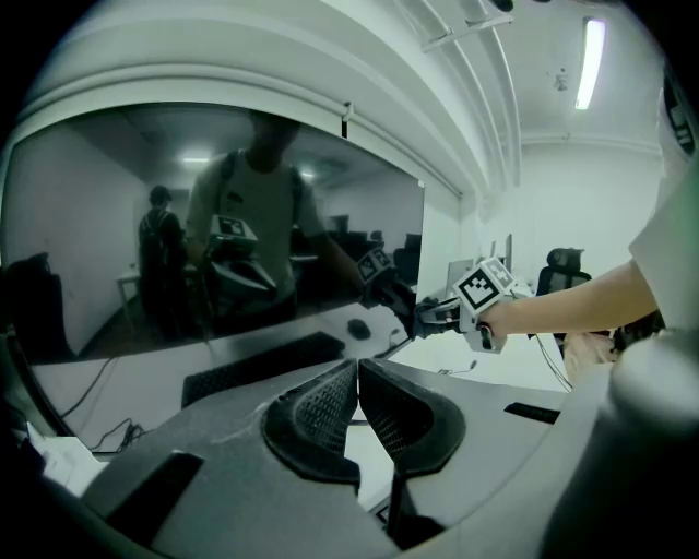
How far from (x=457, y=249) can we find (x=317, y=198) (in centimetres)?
208.6

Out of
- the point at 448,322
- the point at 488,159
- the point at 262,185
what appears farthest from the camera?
the point at 488,159

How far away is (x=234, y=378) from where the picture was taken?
13.5cm

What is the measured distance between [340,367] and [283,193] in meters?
0.16

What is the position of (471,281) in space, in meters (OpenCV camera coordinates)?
(0.191, 0.004, 0.239)

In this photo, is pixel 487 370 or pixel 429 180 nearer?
pixel 487 370

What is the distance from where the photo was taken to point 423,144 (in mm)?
896

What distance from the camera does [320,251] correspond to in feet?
0.60

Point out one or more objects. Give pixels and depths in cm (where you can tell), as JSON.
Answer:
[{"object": "black swivel chair", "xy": [563, 268]}, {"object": "wide curved monitor", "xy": [220, 218], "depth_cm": 11.0}, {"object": "strip light", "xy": [592, 61]}]

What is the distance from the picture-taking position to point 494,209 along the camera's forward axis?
2084 mm

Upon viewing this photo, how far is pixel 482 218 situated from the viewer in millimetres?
1908

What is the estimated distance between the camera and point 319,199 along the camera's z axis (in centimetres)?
16.9

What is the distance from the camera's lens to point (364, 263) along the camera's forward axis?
0.23 m

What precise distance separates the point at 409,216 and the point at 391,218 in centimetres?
5.5

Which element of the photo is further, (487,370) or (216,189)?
(487,370)

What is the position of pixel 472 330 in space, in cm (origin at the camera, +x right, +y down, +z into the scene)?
(20.2, 8.8, 24.2)

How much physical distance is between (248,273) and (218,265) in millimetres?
27

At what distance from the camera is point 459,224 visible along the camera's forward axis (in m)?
1.80
